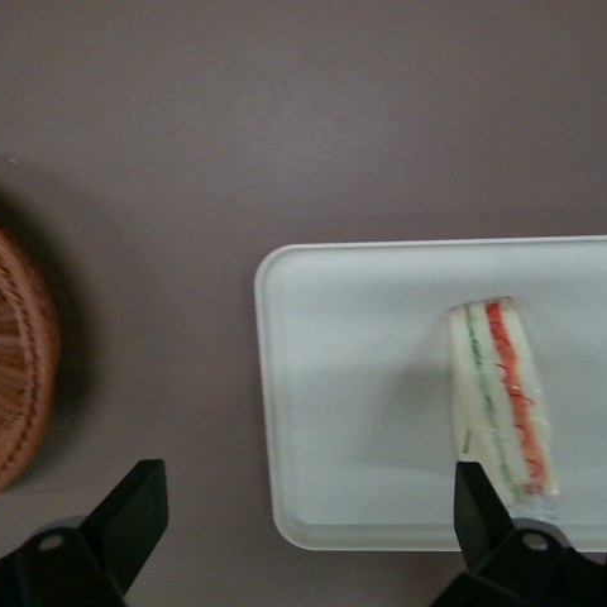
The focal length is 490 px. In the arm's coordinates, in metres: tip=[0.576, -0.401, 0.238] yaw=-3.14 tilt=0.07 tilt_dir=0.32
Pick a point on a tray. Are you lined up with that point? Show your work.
Tray: pixel (361, 329)
Going straight down, the gripper lands at: (354, 321)
Gap right in the image ≈ 0.005 m
Gap up in the image ≈ -0.007 m
Image right, in the arm's axes = (cos(yaw), sin(yaw)) = (cos(-3.14), sin(-3.14)) = (-1.000, -0.002)
Image up, in the arm's axes = (-sin(yaw), cos(yaw)) = (0.002, -1.000)
Move = gap right · image right + gap up · image up = 0.005 · (-1.000, -0.002) + (-0.007) · (0.002, -1.000) = (-0.005, 0.007) m
New position = tip + move = (0.576, -0.401) + (-0.005, 0.007) = (0.571, -0.394) m
Distance to move = √((-0.005)² + 0.007²) = 0.009 m
Lined up (within 0.02 m)? 0.009 < 0.02, so yes
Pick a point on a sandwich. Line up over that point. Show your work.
Sandwich: pixel (506, 398)
Going straight down, the gripper lands at: (354, 321)
Gap right in the image ≈ 0.107 m
Gap up in the image ≈ -0.041 m
Image right, in the arm's axes = (cos(yaw), sin(yaw)) = (cos(-3.14), sin(-3.14)) = (-1.000, -0.002)
Image up, in the arm's axes = (-sin(yaw), cos(yaw)) = (0.002, -1.000)
Move = gap right · image right + gap up · image up = 0.107 · (-1.000, -0.002) + (-0.041) · (0.002, -1.000) = (-0.107, 0.041) m
New position = tip + move = (0.576, -0.401) + (-0.107, 0.041) = (0.469, -0.360) m
Distance to move = √((-0.107)² + 0.041²) = 0.115 m
Lined up before moving (within 0.02 m)? 0.115 ≥ 0.02, so no
